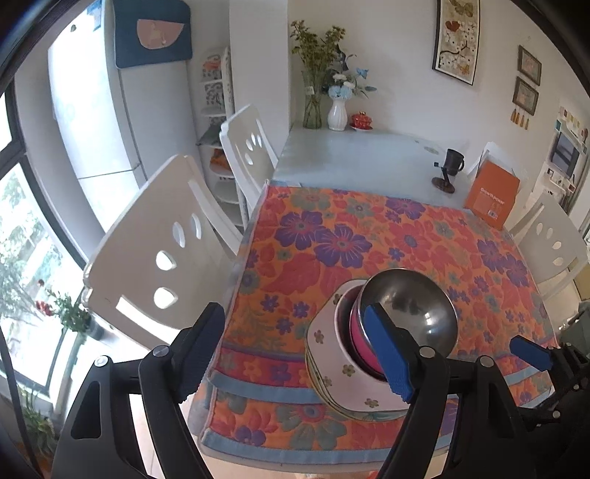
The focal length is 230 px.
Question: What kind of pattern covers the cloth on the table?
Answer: The cloth has a bold floral pattern with purple, red and orange flowers.

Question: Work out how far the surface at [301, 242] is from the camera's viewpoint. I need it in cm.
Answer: 39.2 centimeters.

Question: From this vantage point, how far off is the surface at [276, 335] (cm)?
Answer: 27.6 centimeters.

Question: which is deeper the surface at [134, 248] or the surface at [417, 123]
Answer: The surface at [417, 123].

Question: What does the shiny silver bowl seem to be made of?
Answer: It seems to be made of polished metal, such as stainless steel.

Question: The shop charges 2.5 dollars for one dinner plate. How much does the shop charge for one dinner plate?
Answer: 2.5 dollars

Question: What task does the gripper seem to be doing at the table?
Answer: It seems to be handling or stacking the bowls and plates on the table.

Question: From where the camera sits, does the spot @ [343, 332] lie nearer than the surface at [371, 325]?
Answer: No.

